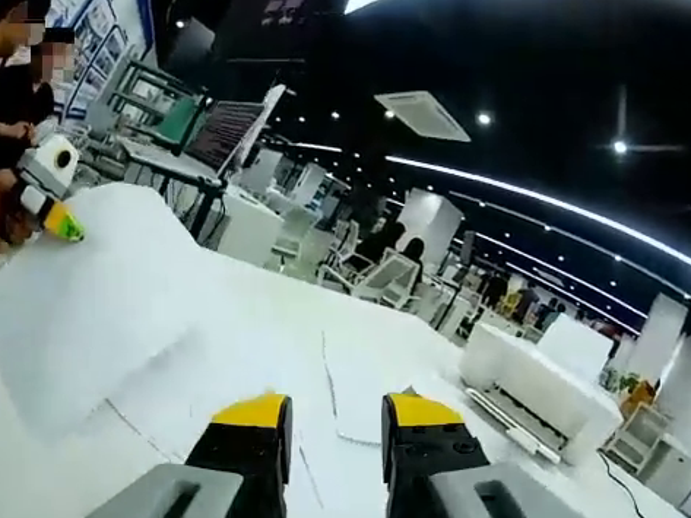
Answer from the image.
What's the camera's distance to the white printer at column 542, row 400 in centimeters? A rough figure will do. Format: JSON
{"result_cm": 50}
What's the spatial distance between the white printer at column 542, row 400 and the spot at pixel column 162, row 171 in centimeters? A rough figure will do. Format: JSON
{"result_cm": 100}
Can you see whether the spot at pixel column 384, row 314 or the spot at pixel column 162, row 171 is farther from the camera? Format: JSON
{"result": "spot at pixel column 384, row 314"}
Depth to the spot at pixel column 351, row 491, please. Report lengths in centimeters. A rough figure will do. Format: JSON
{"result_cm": 22}
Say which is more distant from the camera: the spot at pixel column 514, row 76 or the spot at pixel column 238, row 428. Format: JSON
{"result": "spot at pixel column 514, row 76"}
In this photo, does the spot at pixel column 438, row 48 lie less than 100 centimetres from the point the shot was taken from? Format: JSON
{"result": false}
